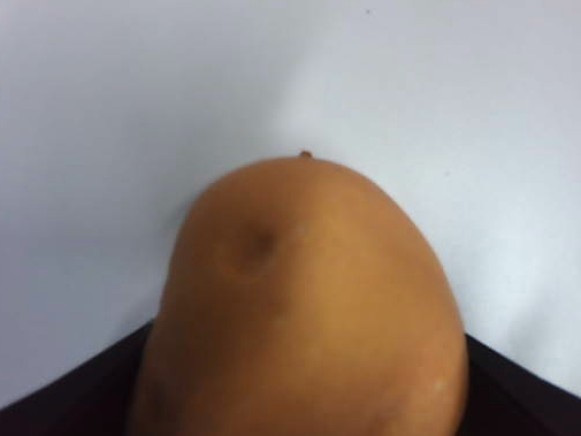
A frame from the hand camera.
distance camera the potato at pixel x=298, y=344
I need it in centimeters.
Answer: It's about 7.7 cm away.
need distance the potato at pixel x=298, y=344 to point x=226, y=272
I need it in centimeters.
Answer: The distance is about 1.8 cm.
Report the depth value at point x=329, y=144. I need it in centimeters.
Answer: Looks like 15.3 cm.
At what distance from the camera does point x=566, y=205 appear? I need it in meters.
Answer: Maybe 0.150 m.
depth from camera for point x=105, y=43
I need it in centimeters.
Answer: It's roughly 15.7 cm from the lens.
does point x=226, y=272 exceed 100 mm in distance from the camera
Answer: No
